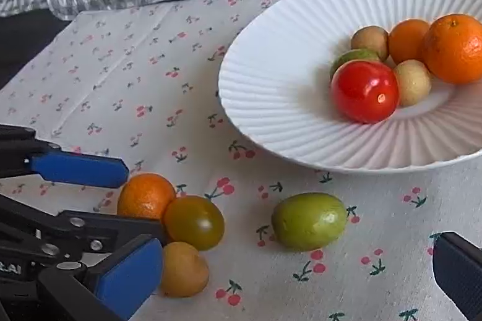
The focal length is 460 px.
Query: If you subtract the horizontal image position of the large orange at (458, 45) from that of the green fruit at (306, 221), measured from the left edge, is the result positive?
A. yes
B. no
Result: B.
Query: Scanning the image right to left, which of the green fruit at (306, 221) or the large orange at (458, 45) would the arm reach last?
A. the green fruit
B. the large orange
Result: A.
